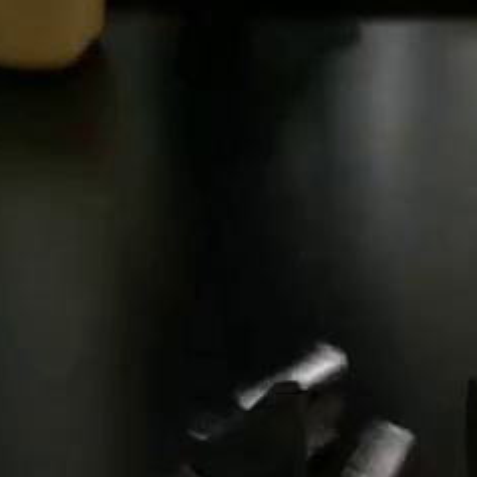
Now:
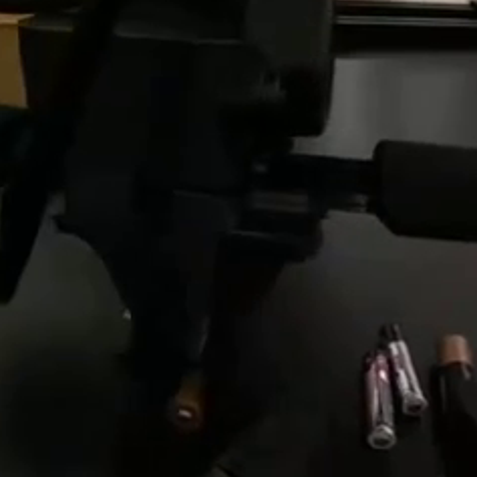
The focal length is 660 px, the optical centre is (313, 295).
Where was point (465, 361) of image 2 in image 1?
out of view
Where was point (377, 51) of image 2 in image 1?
[460, 17]
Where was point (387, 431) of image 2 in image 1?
out of view
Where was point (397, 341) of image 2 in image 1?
out of view
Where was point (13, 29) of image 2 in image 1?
out of view
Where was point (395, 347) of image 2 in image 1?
out of view
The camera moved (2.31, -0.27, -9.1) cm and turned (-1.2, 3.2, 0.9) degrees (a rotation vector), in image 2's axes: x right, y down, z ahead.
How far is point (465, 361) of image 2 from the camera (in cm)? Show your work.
Match in image 1: out of view, so can't triangulate
Depth by eye ≈ 26.3 cm
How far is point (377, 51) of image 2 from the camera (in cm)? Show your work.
Match in image 1: (460, 17)
Lens distortion: small
With the camera's turn undone = (460, 17) rotated by (1.2, -3.2, -0.9) degrees = (418, 2)
Disparity in y = 2 - 51 = -49 px
Pixels from centre = 2 - 295 = -293 px
Depth = (focal length × move down - pixels from centre × move ahead) / disparity = (660 × (-0.27) - (-293) × (-9.1)) / (-49) = (-178.2 - 2666.3) / (-49) = -2844.5 / (-49) = 58.1 cm
